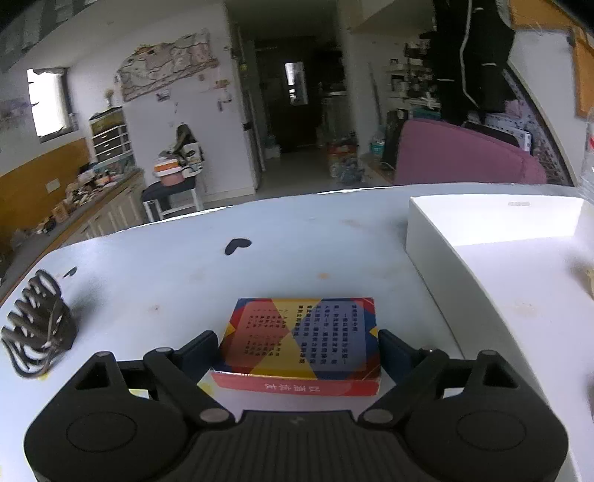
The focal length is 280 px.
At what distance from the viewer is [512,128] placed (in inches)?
21.83

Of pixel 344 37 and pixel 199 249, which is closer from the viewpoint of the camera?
pixel 199 249

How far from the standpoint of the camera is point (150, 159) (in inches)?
85.36

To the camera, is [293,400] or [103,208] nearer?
[293,400]

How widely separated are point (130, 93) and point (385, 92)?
7.178 ft

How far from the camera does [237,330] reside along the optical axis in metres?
0.150

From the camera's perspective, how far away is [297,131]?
3.695 m

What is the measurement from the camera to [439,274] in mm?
159

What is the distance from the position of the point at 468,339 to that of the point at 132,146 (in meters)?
2.788

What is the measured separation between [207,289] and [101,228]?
1.910m

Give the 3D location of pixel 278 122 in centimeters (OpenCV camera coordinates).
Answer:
(-25.6, -213.8, 359.4)

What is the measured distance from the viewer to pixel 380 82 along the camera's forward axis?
180.2 centimetres

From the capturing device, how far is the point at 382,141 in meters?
2.011

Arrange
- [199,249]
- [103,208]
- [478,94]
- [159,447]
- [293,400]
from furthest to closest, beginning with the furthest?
[103,208] → [478,94] → [199,249] → [293,400] → [159,447]

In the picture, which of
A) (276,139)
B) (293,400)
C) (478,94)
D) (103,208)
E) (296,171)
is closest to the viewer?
(293,400)

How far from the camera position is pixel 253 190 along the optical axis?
8.135 ft

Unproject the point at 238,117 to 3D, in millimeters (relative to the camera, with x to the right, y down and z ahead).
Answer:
(-496, -1306, 2075)

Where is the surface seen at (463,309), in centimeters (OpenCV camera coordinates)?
(9.1, 2.1, 13.1)

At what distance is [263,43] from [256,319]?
4.213m

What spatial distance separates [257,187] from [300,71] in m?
2.148

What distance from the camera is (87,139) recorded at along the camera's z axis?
6.237 feet

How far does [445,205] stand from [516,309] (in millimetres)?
102

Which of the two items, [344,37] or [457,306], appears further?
[344,37]
